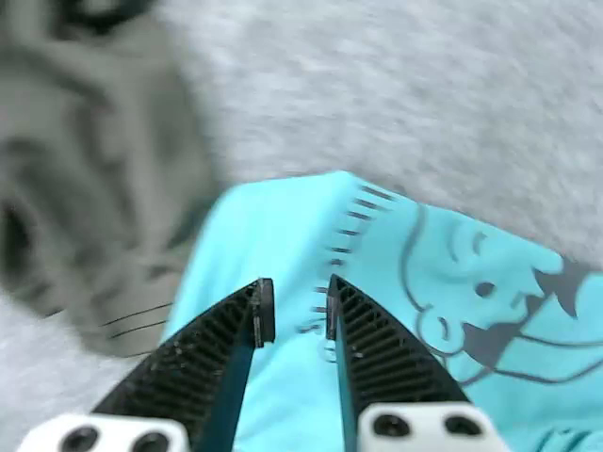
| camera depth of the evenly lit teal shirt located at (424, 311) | 0.207 meters. |
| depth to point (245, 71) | 0.212 meters. |
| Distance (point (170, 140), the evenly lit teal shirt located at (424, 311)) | 0.148 meters. |
